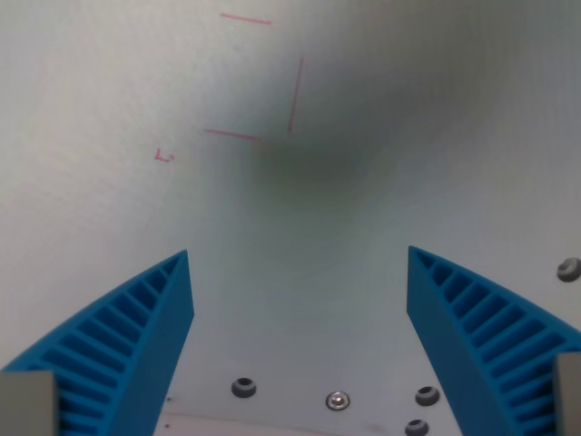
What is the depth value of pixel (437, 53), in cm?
about 31.7 centimeters
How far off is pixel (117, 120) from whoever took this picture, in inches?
about 12.9 inches
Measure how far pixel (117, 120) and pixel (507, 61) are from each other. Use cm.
about 23.0 centimeters
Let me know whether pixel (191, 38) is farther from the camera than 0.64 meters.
no
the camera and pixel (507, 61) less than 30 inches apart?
yes
